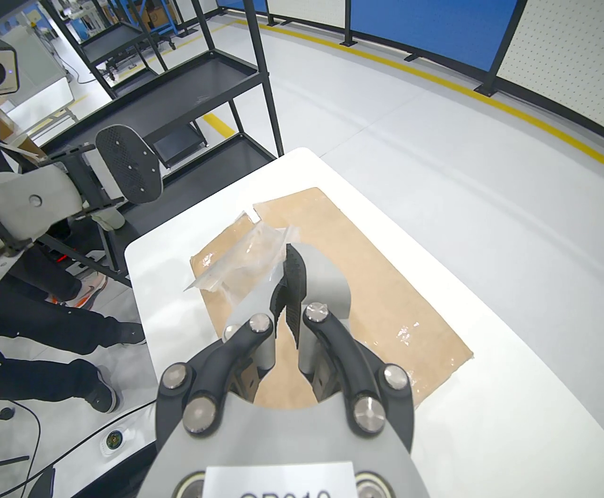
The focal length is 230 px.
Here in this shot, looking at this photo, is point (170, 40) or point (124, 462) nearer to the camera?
point (124, 462)

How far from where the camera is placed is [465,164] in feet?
4.25

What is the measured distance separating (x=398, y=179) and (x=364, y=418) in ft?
4.76

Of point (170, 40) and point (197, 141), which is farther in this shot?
point (170, 40)

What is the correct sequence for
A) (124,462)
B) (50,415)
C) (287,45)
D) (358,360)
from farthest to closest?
(287,45)
(50,415)
(124,462)
(358,360)

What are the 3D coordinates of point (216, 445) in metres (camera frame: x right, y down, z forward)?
(-0.021, 0.051, 0.061)

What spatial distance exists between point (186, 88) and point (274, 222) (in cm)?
69.0

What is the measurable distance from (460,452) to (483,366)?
0.440 feet

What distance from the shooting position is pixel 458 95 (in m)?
1.59

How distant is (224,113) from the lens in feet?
6.04

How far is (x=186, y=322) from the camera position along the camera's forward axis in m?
0.48

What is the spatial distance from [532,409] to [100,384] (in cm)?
138.8

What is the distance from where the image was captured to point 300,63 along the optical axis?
6.949ft

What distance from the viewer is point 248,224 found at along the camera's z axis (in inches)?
13.36

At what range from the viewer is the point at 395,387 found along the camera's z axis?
0.07 meters

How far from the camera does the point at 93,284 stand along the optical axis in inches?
46.84

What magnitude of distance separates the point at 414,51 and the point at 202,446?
269.8 centimetres

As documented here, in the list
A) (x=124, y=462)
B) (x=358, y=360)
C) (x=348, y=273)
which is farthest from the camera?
(x=124, y=462)

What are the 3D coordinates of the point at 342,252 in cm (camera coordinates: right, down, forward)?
(6.7, -0.2, 32.0)

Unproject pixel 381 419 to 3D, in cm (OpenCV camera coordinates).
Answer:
(2.5, 4.8, 6.6)

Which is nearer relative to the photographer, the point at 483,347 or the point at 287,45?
the point at 483,347

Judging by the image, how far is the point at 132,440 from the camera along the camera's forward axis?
0.62 m

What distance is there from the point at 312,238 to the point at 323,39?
10.159ft
